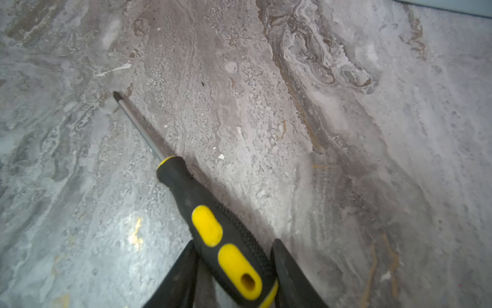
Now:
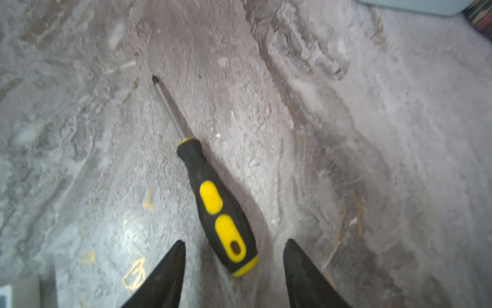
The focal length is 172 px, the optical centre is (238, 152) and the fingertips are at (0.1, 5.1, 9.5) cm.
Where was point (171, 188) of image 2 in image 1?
[163, 220]
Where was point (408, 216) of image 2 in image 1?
[457, 274]
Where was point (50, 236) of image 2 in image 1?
[19, 271]
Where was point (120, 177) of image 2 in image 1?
[104, 203]
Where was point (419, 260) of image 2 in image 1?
out of view
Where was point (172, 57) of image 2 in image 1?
[172, 60]
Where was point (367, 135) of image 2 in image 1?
[403, 165]
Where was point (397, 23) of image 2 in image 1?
[439, 26]
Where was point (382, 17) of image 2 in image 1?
[421, 17]
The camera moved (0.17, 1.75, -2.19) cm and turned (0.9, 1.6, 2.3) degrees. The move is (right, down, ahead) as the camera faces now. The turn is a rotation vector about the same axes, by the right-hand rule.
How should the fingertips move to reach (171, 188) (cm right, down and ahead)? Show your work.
Same point in image 1: (163, 220)
Lens distortion: small
With the camera's turn undone = (163, 220) rotated by (-0.9, -1.6, -2.3) degrees = (160, 227)
Disparity in y = 227 - 188 = 39 px
Pixels from centre = 227 - 152 = 75 px
Depth = (focal length · move down - pixels from centre · move ahead) / disparity = (172 · 1.75 - 75 · (-2.19)) / 39 = (301 - (-164.25)) / 39 = 465.25 / 39 = 11.9 cm
Right of the camera ≈ -4.6 cm
Down from the camera ≈ 2.3 cm
From the fingertips = (right, down, depth) - fingertips = (-4.6, 2.3, 11.9) - (0.1, 5.1, 9.5) = (-4.7, -2.8, 2.4) cm
Would the fingertips close on that exact spot? no
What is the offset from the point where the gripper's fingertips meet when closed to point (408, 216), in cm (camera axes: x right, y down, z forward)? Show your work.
Same point in image 1: (457, 274)
Lens distortion: small
With the camera's turn undone = (457, 274) rotated by (-0.9, -1.6, -2.3) degrees = (452, 265)
Disparity in y = 265 - 216 = 49 px
Pixels from centre = 265 - 152 = 113 px
Depth = (focal length · move down - pixels from centre · move ahead) / disparity = (172 · 1.75 - 113 · (-2.19)) / 49 = (301 - (-247.47)) / 49 = 548.47 / 49 = 11.2 cm
Right of the camera ≈ 11.1 cm
Down from the camera ≈ 3.9 cm
From the fingertips = (right, down, depth) - fingertips = (11.1, 3.9, 11.2) - (0.1, 5.1, 9.5) = (11.0, -1.2, 1.7) cm
Would the fingertips close on that exact spot? no
